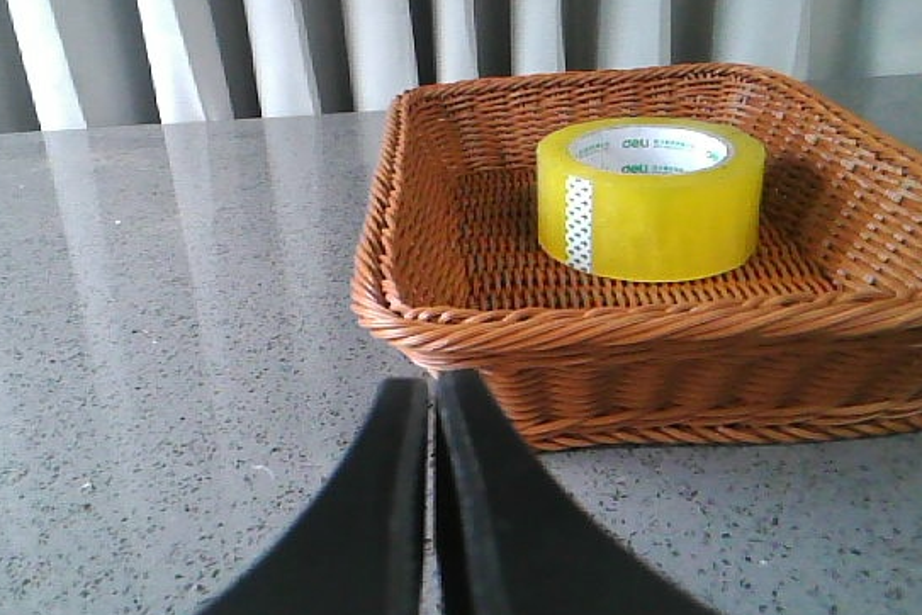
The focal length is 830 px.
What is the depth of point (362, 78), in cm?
77.5
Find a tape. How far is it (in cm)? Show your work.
Pixel: (644, 197)
Edge pixels: (539, 199), (759, 199)
Size in pixels = 759 − 539 = 220 px
True size ≈ 10.8 cm
Depth = focal length × true size / size in pixels = 830 × 10.8 / 220 = 40.7 cm
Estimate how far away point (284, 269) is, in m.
0.473
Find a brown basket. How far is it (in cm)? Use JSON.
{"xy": [848, 332], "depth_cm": 26.3}
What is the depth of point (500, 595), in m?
0.066
